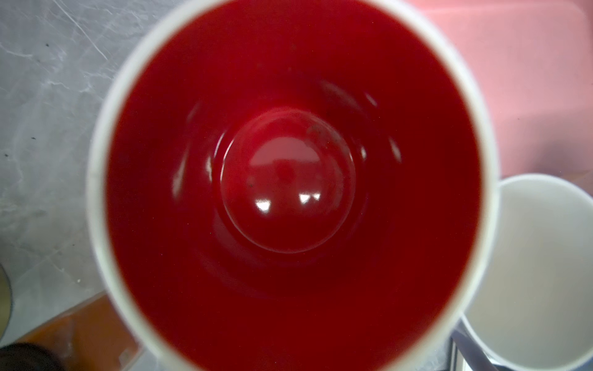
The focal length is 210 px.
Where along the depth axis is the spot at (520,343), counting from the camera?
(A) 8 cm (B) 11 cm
(B) 11 cm
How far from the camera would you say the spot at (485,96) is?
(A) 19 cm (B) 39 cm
(A) 19 cm
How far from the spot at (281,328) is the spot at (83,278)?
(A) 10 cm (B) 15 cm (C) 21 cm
(C) 21 cm
